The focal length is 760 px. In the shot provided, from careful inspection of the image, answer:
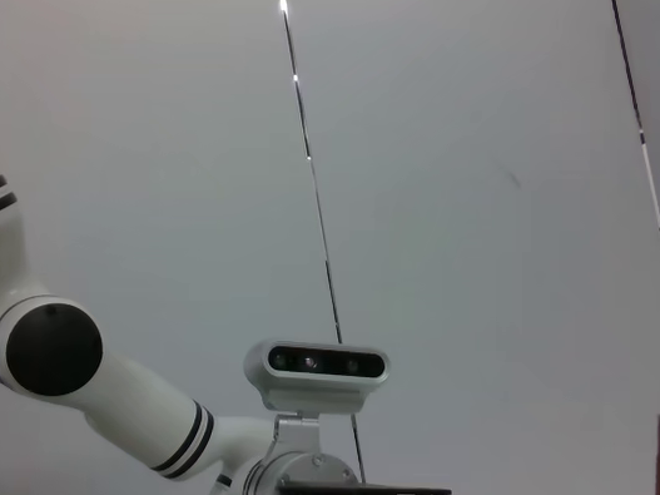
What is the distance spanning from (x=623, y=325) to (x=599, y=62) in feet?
1.074

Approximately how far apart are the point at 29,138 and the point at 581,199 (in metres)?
0.651

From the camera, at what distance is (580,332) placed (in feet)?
3.019

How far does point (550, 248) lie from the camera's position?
928 mm

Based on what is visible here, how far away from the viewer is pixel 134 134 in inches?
33.94

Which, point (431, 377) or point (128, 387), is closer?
point (128, 387)

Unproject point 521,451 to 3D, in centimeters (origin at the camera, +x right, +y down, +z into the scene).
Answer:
(22.4, 23.9, 89.3)

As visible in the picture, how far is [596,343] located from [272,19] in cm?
54.9

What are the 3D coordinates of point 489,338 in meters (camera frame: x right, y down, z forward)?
(0.189, 0.109, 0.904)

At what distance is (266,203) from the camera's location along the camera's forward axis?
0.879 m

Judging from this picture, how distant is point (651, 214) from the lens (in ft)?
3.091

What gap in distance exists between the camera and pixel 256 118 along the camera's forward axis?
889mm

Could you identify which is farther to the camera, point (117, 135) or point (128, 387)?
point (117, 135)

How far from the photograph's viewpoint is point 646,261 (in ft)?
3.079

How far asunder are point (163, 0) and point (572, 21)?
503 mm

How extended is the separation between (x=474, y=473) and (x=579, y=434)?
13.6cm

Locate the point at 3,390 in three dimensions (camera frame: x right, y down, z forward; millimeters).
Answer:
(-345, 151, 801)

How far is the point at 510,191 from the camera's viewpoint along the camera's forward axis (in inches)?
36.60

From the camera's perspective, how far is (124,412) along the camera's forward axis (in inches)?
21.03

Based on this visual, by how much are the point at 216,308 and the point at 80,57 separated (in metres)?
0.324

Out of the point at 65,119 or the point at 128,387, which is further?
the point at 65,119
